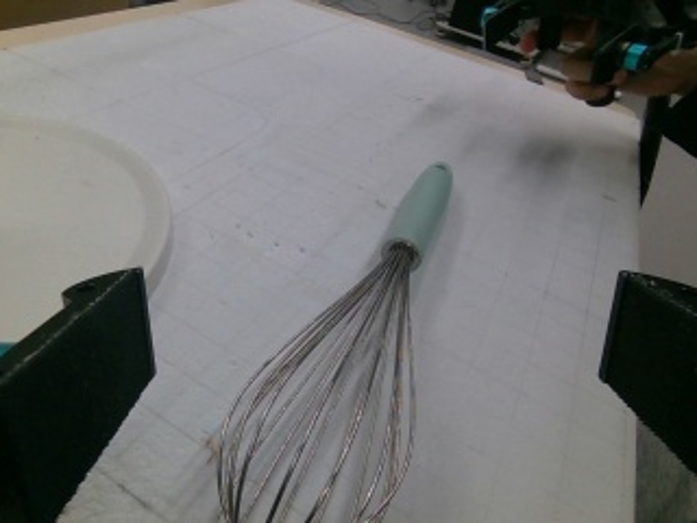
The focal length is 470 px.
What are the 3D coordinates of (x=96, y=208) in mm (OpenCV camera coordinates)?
(-128, -27, 233)

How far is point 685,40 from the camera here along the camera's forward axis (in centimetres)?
31.1

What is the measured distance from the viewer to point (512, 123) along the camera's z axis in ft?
1.540

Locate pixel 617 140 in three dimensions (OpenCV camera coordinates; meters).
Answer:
(0.271, -0.122, 0.485)

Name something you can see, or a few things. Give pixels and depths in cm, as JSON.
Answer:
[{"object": "white mat", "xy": [301, 131], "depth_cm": 36.7}, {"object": "whisk", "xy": [345, 371], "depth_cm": 20.0}, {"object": "pale green handle", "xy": [419, 212], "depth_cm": 26.3}]

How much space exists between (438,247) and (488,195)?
89 mm

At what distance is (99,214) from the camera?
22.9 centimetres

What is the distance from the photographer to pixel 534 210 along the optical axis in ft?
1.128

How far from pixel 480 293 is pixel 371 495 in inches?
5.23

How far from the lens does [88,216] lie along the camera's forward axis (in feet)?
0.744

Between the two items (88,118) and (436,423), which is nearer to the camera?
(436,423)

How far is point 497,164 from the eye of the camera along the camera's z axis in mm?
390

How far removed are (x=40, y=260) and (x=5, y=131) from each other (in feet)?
0.410

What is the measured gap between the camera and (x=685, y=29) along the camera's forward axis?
1.019ft

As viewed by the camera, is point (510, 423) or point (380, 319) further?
point (380, 319)

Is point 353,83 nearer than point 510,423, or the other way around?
point 510,423

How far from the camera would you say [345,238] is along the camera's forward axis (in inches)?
10.70

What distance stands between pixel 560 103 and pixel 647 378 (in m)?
0.542
